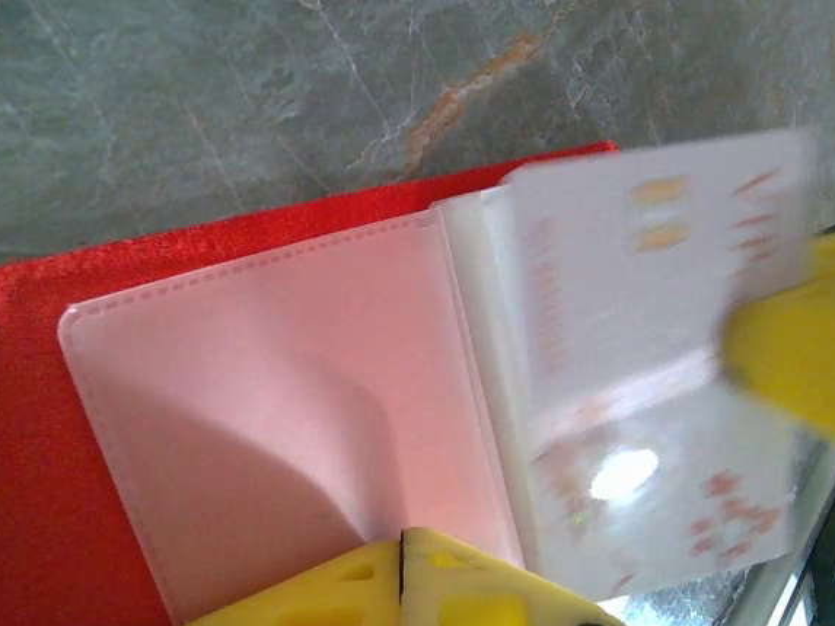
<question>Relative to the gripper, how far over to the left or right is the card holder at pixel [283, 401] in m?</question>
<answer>Left by 0.019 m.</answer>
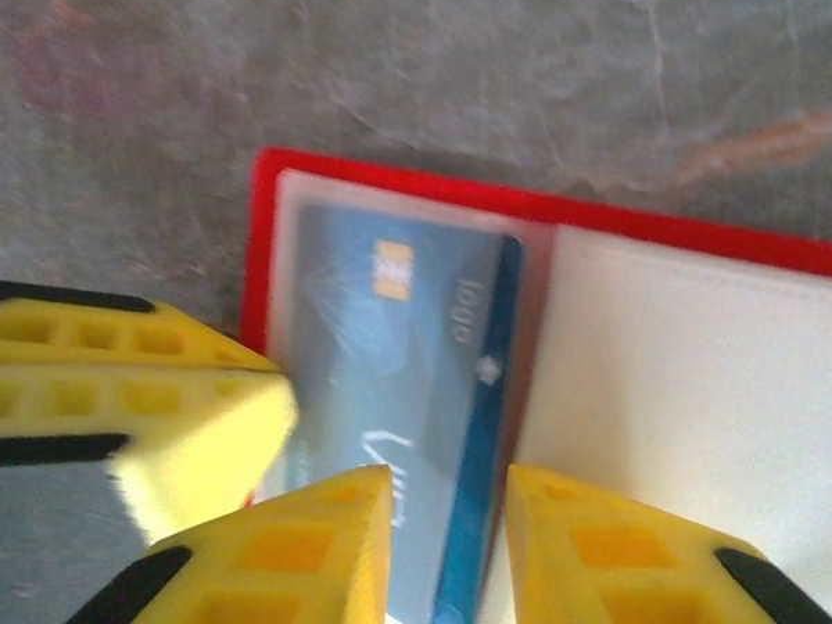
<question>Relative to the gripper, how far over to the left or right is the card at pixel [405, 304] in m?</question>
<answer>Left by 0.009 m.</answer>
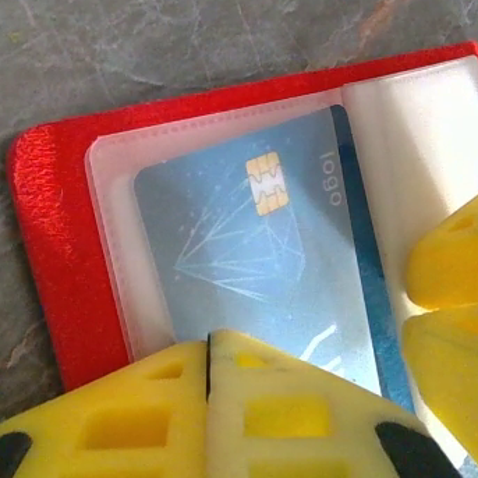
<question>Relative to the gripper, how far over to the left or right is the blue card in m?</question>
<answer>Right by 0.007 m.</answer>
